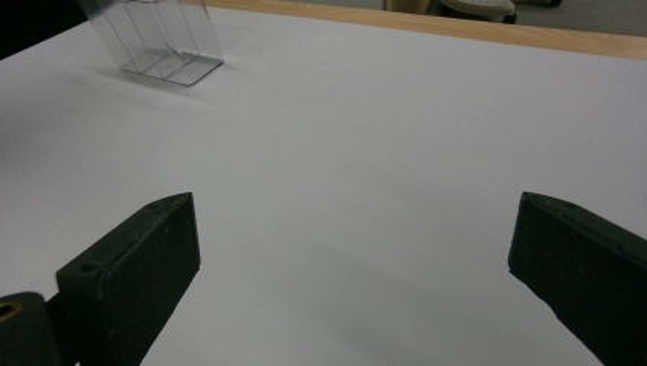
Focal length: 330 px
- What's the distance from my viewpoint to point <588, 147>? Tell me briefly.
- Looking through the camera, point <588, 147> is about 22.8cm away.
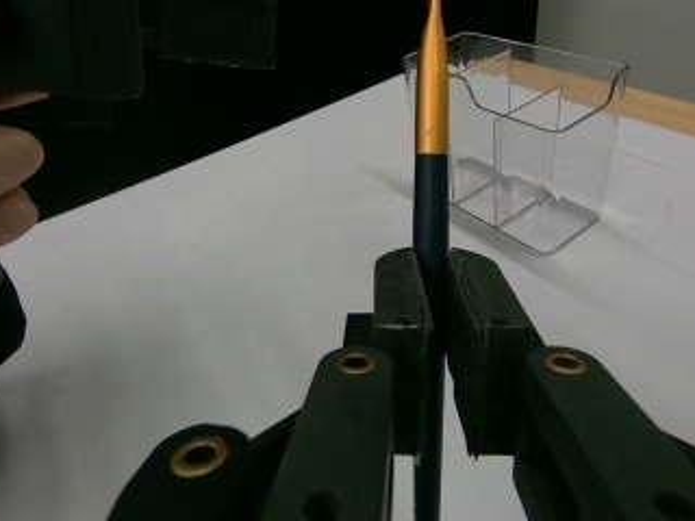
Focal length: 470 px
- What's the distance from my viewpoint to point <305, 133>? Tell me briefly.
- Looking through the camera, point <305, 133> is about 48.8cm away.
